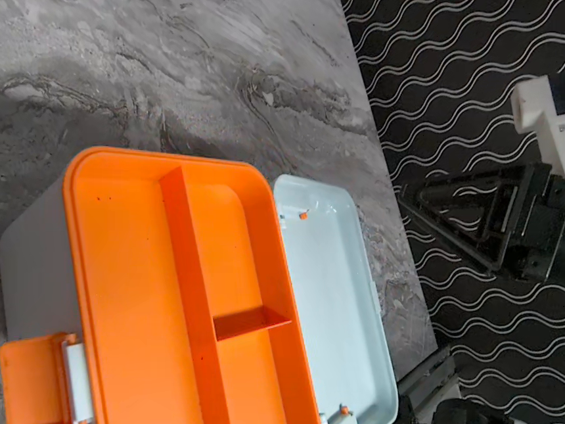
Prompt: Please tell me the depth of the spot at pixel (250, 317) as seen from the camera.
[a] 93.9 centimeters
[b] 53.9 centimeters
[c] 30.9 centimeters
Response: c

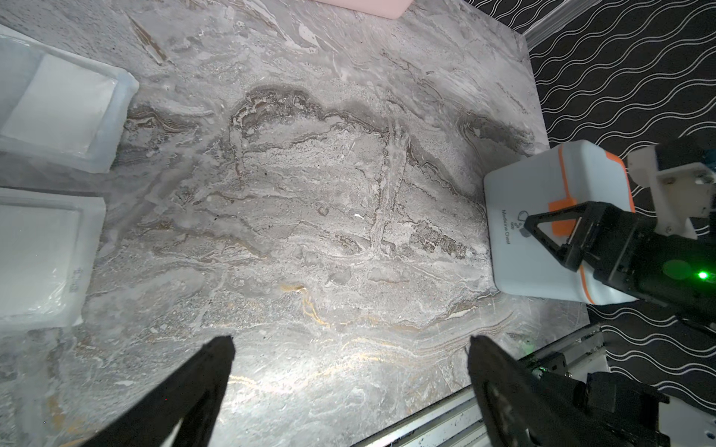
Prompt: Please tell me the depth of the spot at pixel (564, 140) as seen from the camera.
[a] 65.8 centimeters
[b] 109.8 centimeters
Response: a

